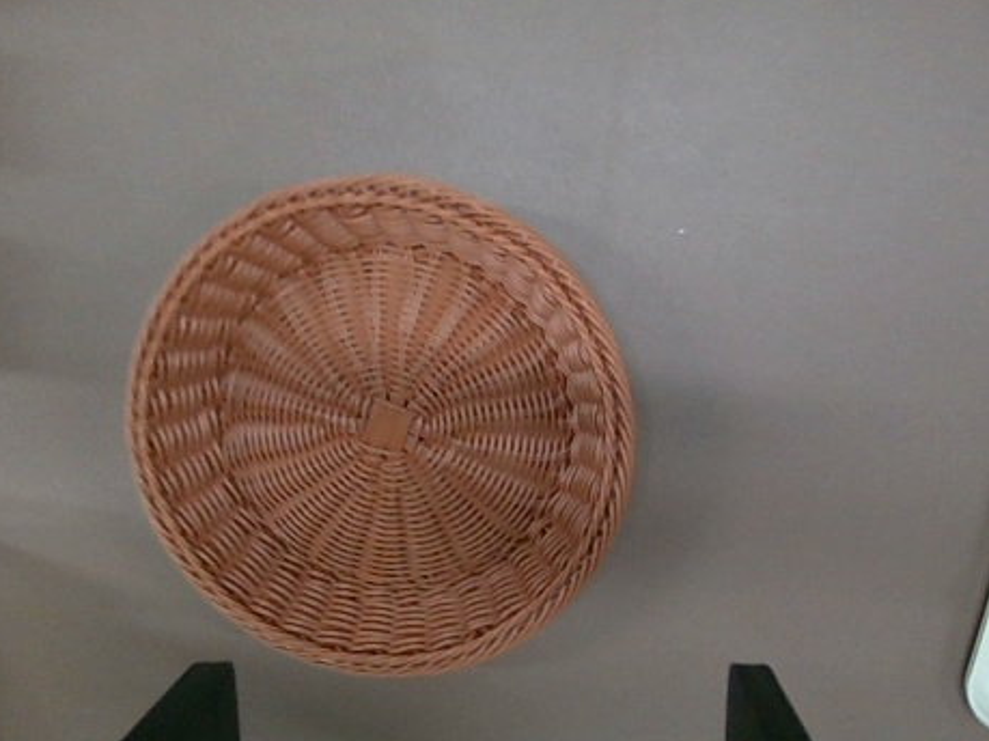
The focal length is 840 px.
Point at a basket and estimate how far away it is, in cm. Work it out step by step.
Position in the image: (384, 421)
Endpoints: (152, 310), (610, 540)
Span in the image = sqrt((610 - 152)^2 + (540 - 310)^2) = 513 px
Physical span ≈ 29.1 cm
Depth = focal length * physical span / span in the image = 840 * 29.1 / 513 = 47.6 cm
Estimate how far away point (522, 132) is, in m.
0.49
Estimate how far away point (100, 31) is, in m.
0.49
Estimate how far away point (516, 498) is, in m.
0.53
